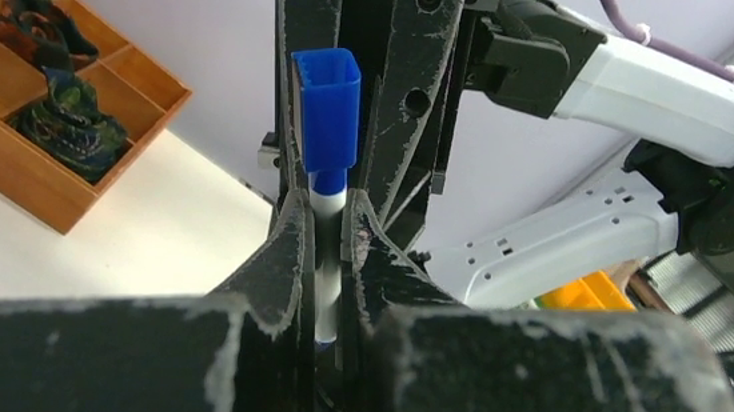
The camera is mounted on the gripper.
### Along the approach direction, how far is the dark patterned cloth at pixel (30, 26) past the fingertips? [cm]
Around 27.4 cm forward.

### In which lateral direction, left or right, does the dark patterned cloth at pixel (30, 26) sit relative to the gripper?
Should be left.

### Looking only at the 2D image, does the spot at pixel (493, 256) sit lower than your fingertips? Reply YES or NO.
YES.

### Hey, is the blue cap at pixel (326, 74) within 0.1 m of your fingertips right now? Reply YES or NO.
YES

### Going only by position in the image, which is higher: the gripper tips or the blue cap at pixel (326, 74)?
In the image, the blue cap at pixel (326, 74) appears higher than the gripper tips.

